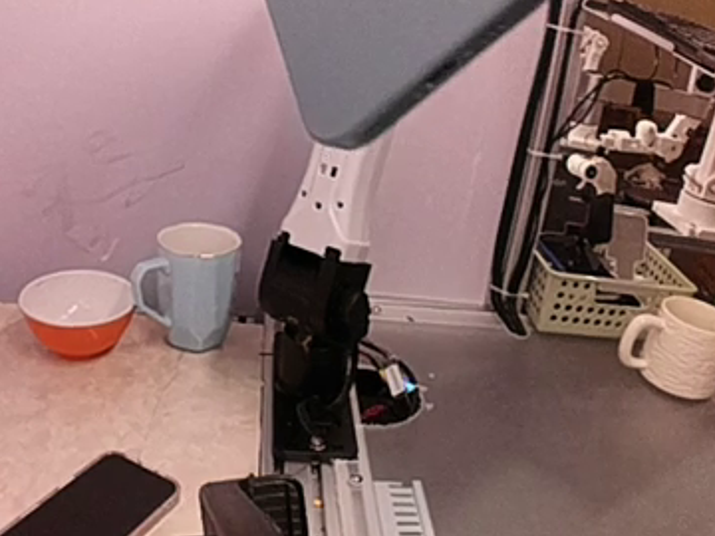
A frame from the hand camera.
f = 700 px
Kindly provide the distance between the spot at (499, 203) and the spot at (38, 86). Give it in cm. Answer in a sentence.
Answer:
The vector from the spot at (499, 203) to the spot at (38, 86) has a length of 55 cm.
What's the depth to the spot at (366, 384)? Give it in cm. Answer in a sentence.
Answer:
The estimated depth of the spot at (366, 384) from the camera is 67 cm.
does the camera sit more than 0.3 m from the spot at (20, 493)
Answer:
Yep.
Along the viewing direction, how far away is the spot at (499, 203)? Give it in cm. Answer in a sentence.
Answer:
The spot at (499, 203) appears at a camera distance of 82 cm.
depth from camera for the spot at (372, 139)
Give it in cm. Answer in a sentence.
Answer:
Measured from the camera, the spot at (372, 139) is 15 cm away.
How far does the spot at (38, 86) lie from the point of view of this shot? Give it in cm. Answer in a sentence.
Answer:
The range from the camera to the spot at (38, 86) is 70 cm.
